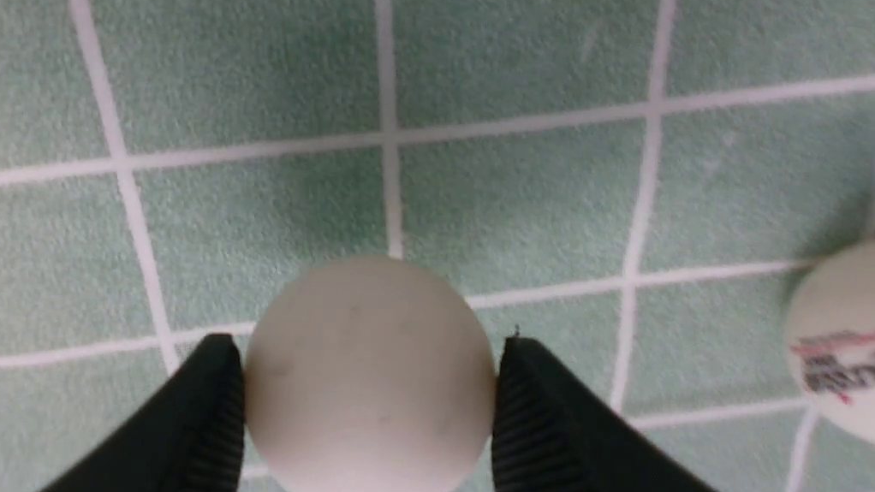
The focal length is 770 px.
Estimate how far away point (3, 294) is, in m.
0.146
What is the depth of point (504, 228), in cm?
14.9
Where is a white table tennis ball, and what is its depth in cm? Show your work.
Pixel: (842, 315)
Opposite edges: (841, 253), (841, 427)
Size in pixels = 427 - 253 = 174 px
Real size ≈ 3.3 cm
Depth = focal length * real size / size in pixels = 770 * 3.3 / 174 = 14.6 cm
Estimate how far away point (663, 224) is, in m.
0.151
